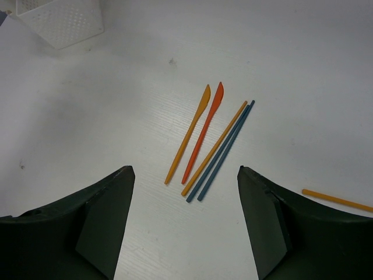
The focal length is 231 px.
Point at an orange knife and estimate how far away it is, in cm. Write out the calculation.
Position in the image: (189, 131)
Endpoints: (167, 184), (210, 88)
Size in the image = √((210 - 167)² + (184 - 88)²) = 105 px
Physical size ≈ 18.1 cm
Depth = focal length × physical size / size in the image = 231 × 18.1 / 105 = 39.8 cm
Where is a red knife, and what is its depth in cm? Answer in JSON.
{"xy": [205, 129], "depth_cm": 38.5}
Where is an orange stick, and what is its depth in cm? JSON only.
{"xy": [216, 146], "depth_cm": 37.3}
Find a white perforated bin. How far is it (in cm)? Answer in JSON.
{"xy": [60, 20], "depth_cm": 44.0}
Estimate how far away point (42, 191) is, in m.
0.420
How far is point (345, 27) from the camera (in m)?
0.385
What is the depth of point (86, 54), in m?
0.487
